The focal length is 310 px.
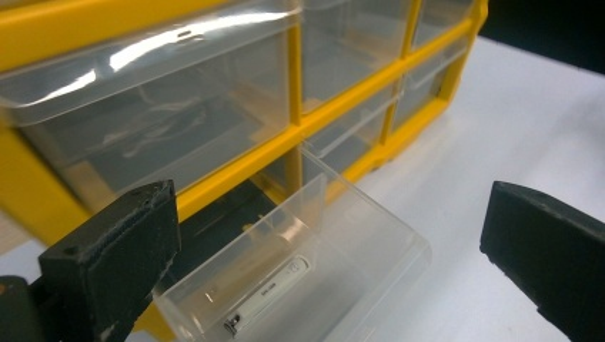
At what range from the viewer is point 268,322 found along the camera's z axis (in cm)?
23.1

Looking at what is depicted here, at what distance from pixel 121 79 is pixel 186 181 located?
0.223ft

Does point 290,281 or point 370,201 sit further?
point 290,281

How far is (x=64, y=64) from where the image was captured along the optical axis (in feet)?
0.301

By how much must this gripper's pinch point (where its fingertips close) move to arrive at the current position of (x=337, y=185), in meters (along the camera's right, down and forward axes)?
(0.012, 0.002, 0.083)

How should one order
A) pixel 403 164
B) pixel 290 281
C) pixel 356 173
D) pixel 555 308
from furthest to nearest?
pixel 403 164 → pixel 356 173 → pixel 290 281 → pixel 555 308

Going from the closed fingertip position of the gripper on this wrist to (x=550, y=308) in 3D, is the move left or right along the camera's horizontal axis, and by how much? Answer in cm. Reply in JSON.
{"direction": "right", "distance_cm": 4.8}

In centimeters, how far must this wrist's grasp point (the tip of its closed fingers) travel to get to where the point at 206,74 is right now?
7.4

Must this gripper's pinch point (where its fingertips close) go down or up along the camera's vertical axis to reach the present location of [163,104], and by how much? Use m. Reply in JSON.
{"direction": "up", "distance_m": 0.035}

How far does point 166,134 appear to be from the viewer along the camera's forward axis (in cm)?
13.5

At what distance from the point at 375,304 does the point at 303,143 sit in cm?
14.0

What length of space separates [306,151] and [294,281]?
0.333 feet

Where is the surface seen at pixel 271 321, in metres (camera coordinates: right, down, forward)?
(-0.023, 0.113, 0.232)

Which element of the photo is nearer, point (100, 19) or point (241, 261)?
point (100, 19)

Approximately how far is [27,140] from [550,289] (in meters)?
0.153

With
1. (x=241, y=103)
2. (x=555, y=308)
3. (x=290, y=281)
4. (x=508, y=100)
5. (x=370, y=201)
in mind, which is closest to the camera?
(x=555, y=308)

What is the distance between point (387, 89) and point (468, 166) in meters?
0.156

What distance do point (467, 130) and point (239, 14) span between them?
1.134ft

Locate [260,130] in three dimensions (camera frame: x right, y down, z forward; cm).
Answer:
(-2.4, -2.4, 17.8)

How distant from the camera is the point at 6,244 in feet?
0.931

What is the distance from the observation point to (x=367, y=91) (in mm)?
233

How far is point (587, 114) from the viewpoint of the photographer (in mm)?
401

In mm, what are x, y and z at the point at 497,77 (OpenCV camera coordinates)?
(295, -142, 466)

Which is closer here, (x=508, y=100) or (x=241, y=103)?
(x=241, y=103)

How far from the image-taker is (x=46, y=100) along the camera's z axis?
88mm

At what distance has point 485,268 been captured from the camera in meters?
0.260

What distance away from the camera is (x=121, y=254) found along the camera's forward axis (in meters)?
0.063
